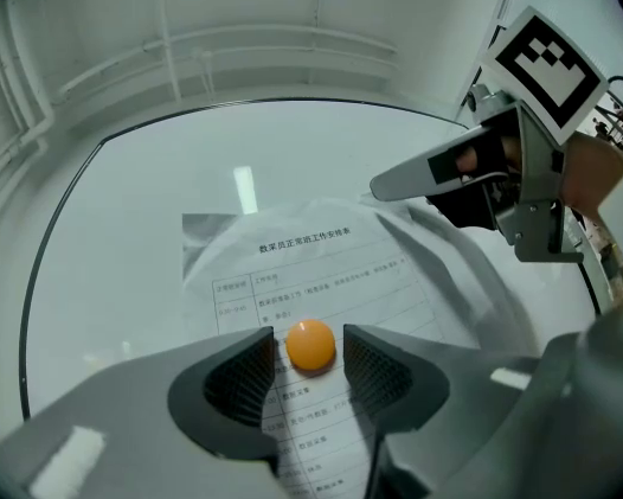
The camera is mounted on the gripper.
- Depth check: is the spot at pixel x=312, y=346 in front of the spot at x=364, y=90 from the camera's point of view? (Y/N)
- Y
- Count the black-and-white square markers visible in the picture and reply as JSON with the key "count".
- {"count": 1}
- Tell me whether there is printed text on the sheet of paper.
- Yes, the sheet of paper has printed text on it.
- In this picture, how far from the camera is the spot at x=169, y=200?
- The depth is 15.0 centimeters.
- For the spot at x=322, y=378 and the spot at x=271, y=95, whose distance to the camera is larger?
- That's the spot at x=271, y=95.
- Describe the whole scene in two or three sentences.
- A gripper's two dark-padded fingers reach in from the bottom of the view, with a small round orange object between their tips. Beneath them, a printed sheet with Chinese text and a table lies on a glossy white surface. Another gripper, carrying a black-and-white marker and held by a hand, comes in from the right, and white walls with pipes are in the background.
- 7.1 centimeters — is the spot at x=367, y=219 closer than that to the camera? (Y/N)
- N
